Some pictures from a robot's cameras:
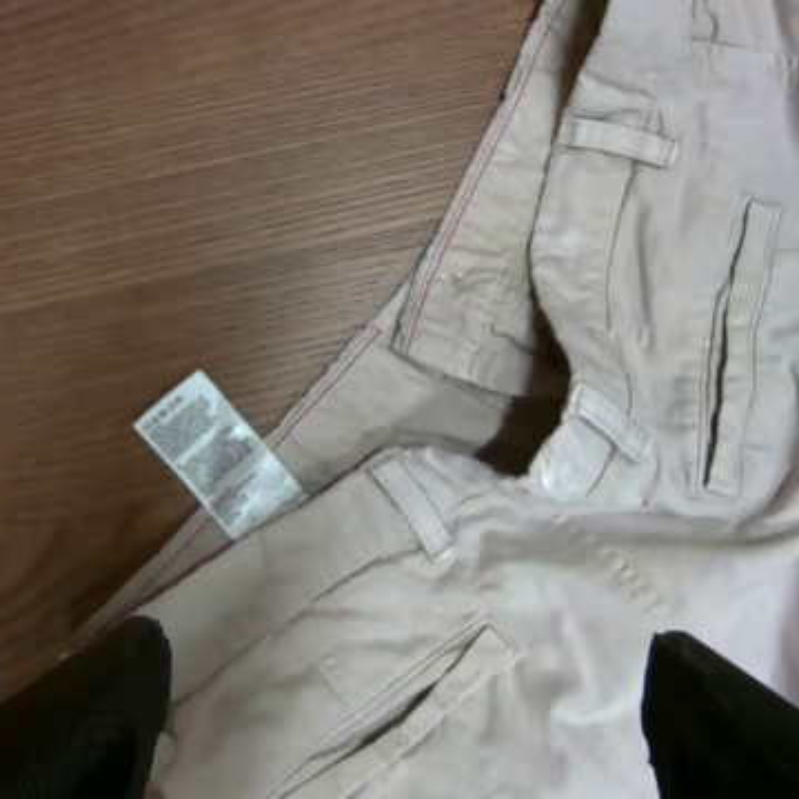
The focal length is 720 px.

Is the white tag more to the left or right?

Left

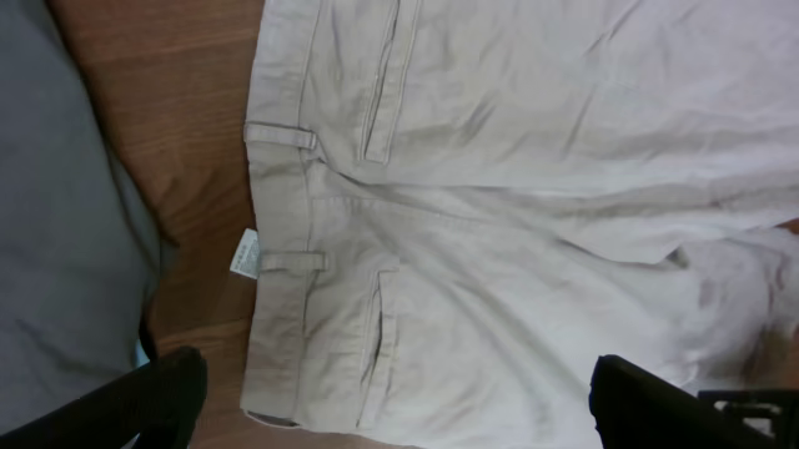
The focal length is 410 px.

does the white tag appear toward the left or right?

Left

